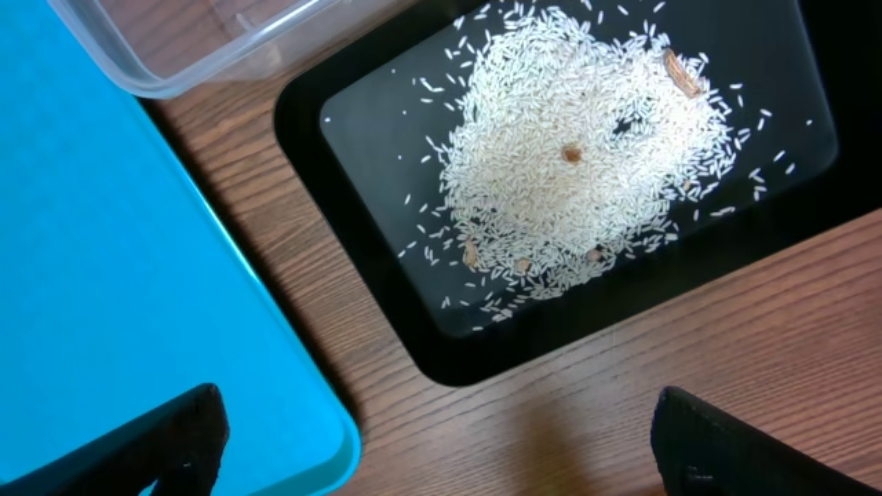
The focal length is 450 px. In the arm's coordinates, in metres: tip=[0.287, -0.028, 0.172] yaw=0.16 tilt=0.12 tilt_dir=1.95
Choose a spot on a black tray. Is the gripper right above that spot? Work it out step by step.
Black tray: pixel (828, 194)
Going straight down, the gripper lands at: (447, 213)
Gap right in the picture ≈ 0.215 m
Gap up in the picture ≈ 0.016 m
Picture right, in the arm's axes = (cos(yaw), sin(yaw)) = (cos(0.16), sin(0.16)) = (0.987, 0.159)
Picture up, in the arm's axes = (-sin(yaw), cos(yaw)) = (-0.159, 0.987)
Move = gap right × picture right + gap up × picture up = 0.215 × (0.987, 0.159) + 0.016 × (-0.159, 0.987) = (0.210, 0.050) m
New position = tip + move = (0.287, -0.028) + (0.210, 0.050) = (0.497, 0.022) m
Distance to move = √(0.210² + 0.050²) = 0.216 m
Lined up (within 0.02 m)? 0.216 ≥ 0.02, so no
